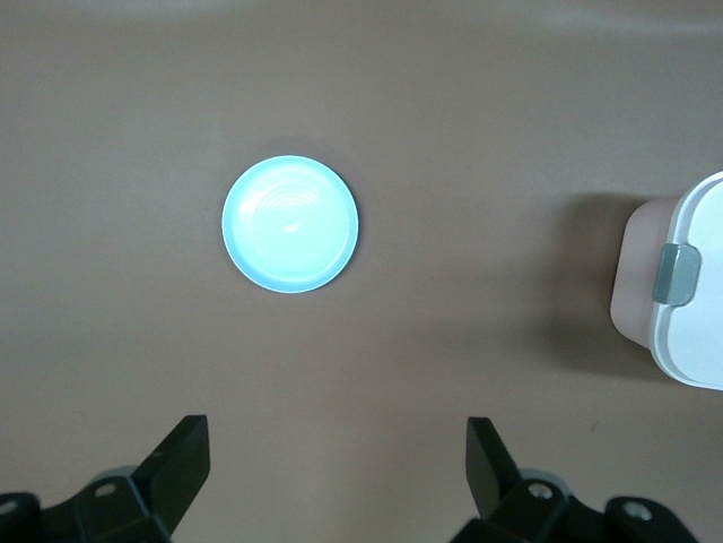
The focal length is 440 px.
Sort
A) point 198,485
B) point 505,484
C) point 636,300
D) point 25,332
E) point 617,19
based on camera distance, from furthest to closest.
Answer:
1. point 25,332
2. point 617,19
3. point 636,300
4. point 198,485
5. point 505,484

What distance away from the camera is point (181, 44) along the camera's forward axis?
23.06 inches

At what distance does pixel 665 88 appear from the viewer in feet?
1.937

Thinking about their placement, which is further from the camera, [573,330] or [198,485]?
[573,330]

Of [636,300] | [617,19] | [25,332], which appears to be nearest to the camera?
[636,300]

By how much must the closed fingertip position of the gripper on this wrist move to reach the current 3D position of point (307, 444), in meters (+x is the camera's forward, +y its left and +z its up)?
(0.483, 0.075, -0.186)

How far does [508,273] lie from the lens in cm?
61.9

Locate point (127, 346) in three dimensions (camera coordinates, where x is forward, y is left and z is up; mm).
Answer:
(632, 346, -102)

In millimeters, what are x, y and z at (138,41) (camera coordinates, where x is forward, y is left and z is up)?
(585, 306, 317)

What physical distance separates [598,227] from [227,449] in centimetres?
62.5

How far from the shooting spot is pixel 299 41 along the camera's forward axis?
0.585 m

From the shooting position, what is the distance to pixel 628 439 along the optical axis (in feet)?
2.119

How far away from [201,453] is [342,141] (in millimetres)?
514

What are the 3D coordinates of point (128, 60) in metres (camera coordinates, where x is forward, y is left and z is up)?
(0.588, 0.321, 0.292)

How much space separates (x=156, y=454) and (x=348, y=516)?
0.623m

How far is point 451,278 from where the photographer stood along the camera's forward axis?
0.620 meters

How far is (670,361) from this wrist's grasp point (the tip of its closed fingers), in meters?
0.465

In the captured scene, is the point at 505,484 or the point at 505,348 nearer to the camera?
the point at 505,484

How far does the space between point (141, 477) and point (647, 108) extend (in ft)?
2.338

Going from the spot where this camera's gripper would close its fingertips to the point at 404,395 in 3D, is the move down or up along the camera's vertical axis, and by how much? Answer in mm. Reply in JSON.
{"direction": "down", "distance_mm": 111}

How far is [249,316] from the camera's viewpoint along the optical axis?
0.626 m

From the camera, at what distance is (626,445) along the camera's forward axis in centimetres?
64.7

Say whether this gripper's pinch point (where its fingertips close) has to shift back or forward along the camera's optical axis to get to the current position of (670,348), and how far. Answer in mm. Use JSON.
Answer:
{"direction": "forward", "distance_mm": 307}

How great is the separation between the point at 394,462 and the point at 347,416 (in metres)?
0.100

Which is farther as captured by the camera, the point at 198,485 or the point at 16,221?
the point at 16,221

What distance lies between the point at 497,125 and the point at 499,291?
9.04 inches

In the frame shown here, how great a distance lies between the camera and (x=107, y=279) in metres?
0.621
